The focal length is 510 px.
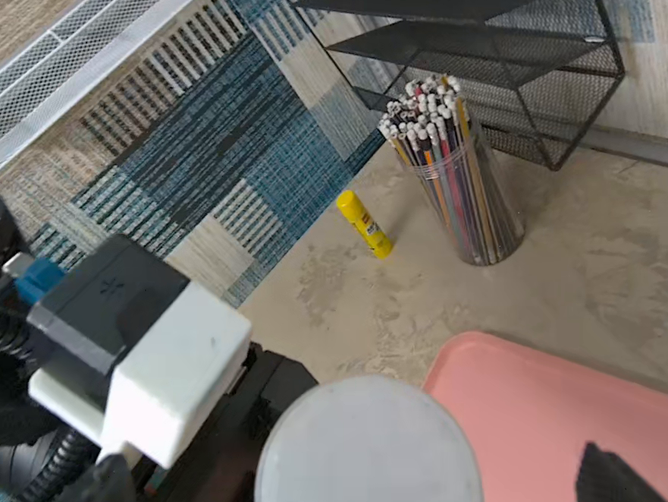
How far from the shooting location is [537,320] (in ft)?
1.589

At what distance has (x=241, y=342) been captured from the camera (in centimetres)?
13.7

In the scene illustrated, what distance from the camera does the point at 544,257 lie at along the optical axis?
1.700 ft

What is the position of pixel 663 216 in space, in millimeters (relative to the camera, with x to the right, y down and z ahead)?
(314, -32, 469)

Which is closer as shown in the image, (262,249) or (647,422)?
(647,422)

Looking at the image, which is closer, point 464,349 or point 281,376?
point 281,376

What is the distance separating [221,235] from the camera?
2.596 feet

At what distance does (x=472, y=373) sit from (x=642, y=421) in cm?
14.4

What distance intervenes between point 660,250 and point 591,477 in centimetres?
43.8

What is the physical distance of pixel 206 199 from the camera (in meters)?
0.757

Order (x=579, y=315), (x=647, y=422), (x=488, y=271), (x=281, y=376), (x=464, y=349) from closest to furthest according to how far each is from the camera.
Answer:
1. (x=281, y=376)
2. (x=647, y=422)
3. (x=579, y=315)
4. (x=464, y=349)
5. (x=488, y=271)

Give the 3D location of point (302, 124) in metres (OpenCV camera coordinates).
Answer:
(-0.048, -0.187, 0.793)

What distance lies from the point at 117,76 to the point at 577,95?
21.49 inches

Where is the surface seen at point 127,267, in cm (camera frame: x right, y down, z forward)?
(-5.4, 0.3, 13.8)

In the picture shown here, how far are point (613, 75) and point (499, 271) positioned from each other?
0.216m

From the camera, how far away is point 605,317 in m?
0.450

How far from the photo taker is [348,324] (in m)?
0.619

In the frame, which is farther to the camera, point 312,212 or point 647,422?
point 312,212

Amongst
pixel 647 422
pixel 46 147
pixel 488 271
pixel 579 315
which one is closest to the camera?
pixel 647 422

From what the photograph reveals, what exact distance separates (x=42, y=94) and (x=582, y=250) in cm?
59.1

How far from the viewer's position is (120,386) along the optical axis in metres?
0.124

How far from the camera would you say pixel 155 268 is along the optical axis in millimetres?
139

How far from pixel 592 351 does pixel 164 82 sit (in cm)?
58.0
